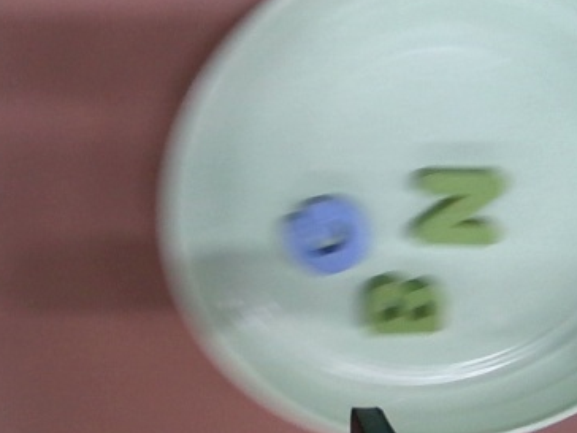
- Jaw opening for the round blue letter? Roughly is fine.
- 0.03 metres
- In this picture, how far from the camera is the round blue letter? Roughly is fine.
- 0.24 metres
